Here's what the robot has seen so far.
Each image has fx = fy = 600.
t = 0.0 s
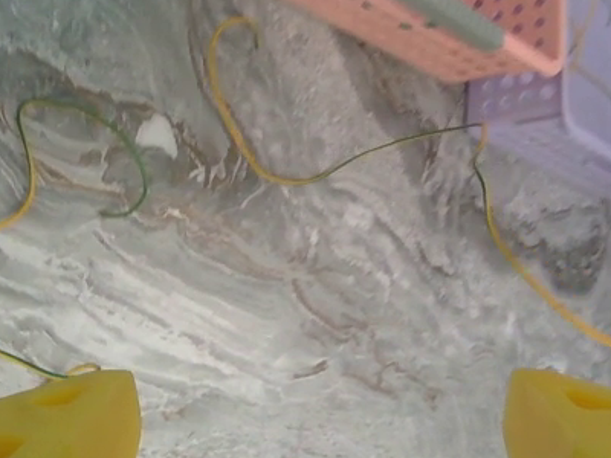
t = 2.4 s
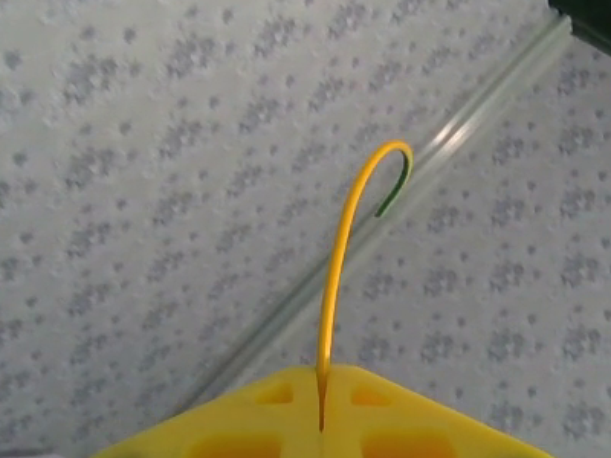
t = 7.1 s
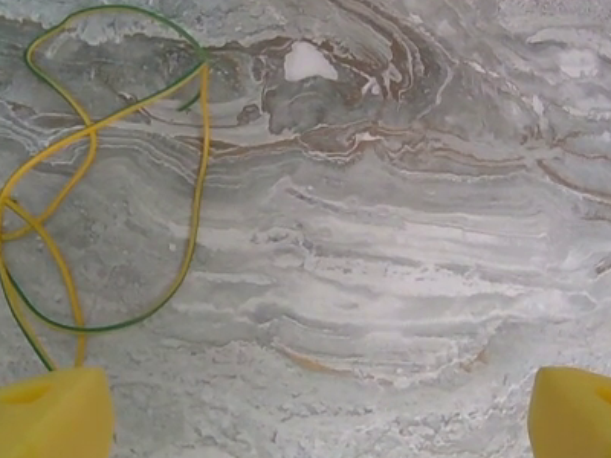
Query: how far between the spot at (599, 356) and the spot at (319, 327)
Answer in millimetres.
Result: approximately 112 millimetres
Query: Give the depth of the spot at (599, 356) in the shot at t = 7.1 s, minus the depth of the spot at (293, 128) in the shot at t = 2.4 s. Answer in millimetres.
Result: -418 millimetres
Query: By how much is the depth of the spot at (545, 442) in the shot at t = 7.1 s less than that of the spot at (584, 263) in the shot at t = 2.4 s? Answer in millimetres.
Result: 647 millimetres
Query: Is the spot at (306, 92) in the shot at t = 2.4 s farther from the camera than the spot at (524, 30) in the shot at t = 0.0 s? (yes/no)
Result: yes
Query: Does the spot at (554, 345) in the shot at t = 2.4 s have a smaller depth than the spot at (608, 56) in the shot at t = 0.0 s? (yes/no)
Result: no
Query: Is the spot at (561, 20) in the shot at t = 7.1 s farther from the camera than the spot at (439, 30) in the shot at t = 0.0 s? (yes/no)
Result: no
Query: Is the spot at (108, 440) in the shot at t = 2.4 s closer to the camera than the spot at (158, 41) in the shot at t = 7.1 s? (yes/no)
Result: no
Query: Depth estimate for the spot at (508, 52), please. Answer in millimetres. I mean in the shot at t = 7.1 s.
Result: approximately 260 millimetres
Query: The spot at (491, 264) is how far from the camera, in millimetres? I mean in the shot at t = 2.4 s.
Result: approximately 788 millimetres
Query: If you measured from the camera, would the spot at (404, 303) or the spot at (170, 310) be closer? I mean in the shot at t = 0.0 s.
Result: the spot at (170, 310)
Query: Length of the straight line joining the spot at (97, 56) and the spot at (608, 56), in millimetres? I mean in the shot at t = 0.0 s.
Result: approximately 522 millimetres
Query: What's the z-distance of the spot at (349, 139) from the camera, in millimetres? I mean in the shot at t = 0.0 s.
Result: approximately 355 millimetres
